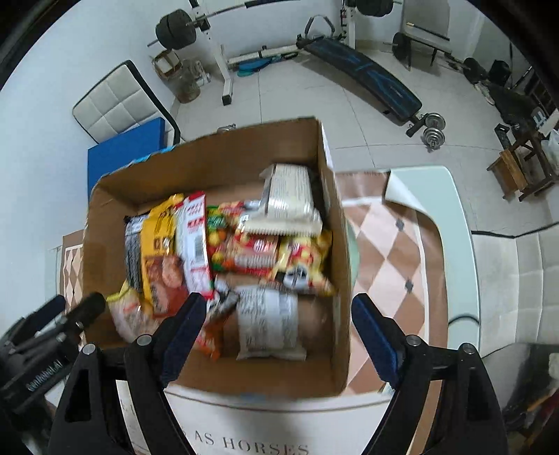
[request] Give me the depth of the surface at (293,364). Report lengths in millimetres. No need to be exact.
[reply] 208 millimetres
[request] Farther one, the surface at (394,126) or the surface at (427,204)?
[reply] the surface at (394,126)
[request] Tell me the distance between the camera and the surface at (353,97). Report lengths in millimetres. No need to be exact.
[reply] 1165 millimetres
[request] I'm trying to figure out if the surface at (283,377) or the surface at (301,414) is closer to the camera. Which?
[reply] the surface at (283,377)
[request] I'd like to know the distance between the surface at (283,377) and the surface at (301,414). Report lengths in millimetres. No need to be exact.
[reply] 126 millimetres
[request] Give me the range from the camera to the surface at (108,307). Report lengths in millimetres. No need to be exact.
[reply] 241 millimetres
